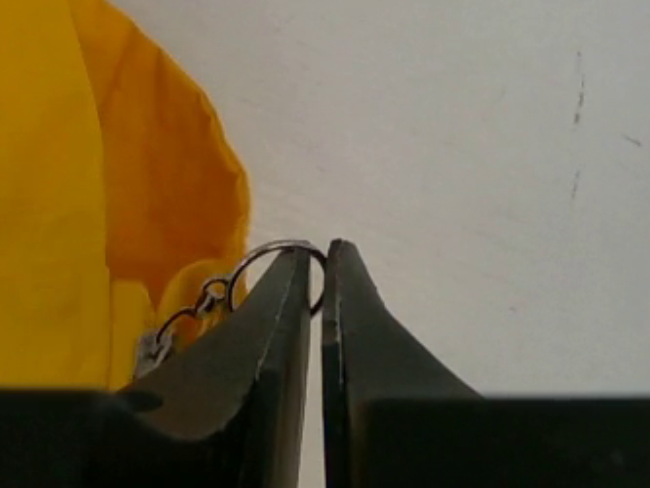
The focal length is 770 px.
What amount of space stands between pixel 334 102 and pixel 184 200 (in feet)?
0.241

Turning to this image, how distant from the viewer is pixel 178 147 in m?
0.257

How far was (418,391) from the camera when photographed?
81 millimetres

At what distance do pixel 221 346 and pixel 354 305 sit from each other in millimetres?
23

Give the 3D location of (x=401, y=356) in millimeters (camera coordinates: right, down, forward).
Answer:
(9, 13, 92)

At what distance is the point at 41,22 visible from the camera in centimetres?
21.2

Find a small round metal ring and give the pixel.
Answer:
(276, 248)

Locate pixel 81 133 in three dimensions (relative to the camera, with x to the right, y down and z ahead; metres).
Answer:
(-0.070, -0.032, 0.218)

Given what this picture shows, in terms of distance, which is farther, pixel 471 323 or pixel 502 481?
pixel 471 323

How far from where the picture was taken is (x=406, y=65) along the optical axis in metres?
0.303

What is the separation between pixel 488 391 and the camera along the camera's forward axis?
31.2 cm

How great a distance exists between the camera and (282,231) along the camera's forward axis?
0.284m

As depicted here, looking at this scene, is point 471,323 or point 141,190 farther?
point 471,323

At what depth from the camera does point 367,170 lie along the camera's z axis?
0.297 meters

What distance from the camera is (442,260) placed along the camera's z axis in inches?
12.07

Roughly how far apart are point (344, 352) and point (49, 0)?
167 millimetres

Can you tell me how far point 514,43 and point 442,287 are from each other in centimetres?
11.0

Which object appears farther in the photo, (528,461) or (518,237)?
(518,237)
